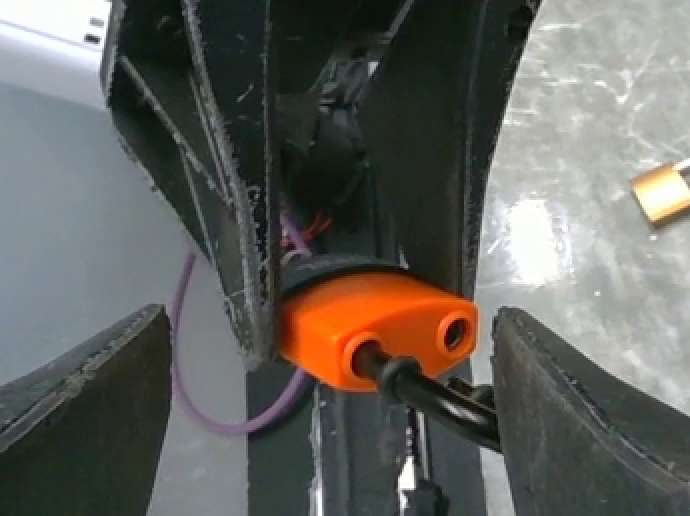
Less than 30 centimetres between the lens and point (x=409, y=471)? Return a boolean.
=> false
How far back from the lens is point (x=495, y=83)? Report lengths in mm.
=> Somewhere near 184 millimetres.
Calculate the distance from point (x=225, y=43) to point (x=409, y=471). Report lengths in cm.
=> That's roughly 36.6 centimetres.
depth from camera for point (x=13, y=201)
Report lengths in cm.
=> Roughly 75.9 centimetres from the viewpoint.
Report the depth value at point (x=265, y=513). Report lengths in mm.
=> Roughly 506 millimetres.
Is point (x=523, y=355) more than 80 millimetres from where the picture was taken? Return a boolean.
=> true
